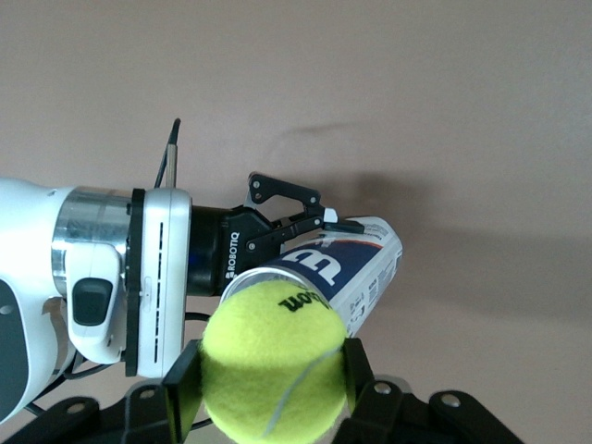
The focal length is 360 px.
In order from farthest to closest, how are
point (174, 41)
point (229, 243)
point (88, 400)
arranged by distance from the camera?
point (174, 41)
point (229, 243)
point (88, 400)

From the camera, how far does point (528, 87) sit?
0.291m

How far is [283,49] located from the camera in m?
0.385

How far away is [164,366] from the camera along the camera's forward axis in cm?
21.6

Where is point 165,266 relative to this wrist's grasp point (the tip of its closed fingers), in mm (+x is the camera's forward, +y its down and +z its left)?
(40, -35, 65)

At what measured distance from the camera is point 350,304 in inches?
7.91

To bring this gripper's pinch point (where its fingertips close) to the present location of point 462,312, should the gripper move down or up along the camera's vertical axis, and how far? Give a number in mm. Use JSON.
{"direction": "down", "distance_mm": 28}

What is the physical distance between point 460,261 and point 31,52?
2.399 feet

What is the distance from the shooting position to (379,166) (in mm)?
361

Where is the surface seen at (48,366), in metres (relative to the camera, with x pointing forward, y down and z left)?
(0.258, 0.104, 0.182)

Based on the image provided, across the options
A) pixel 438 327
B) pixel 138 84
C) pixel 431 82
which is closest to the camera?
pixel 431 82

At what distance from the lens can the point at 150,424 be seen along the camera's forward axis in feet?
0.303

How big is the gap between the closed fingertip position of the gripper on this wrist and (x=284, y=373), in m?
0.042

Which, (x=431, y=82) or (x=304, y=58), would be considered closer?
(x=431, y=82)

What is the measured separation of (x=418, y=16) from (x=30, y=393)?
0.429 m

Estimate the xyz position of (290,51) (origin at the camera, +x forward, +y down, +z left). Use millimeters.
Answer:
(381, -184, 8)

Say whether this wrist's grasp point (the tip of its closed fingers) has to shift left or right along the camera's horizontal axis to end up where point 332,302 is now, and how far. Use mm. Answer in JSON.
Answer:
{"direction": "right", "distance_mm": 28}

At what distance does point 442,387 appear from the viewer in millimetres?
373

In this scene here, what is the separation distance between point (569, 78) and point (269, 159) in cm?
28.6

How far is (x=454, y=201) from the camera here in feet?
1.096

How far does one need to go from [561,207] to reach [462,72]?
5.60 inches

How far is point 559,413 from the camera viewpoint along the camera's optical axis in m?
0.327

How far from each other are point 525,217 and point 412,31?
195mm

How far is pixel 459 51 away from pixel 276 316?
0.295 m

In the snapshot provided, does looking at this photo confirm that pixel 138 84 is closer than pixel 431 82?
No

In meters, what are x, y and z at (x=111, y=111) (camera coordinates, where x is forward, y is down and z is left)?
(0.530, -0.167, 0.279)

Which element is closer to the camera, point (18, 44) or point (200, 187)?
point (200, 187)
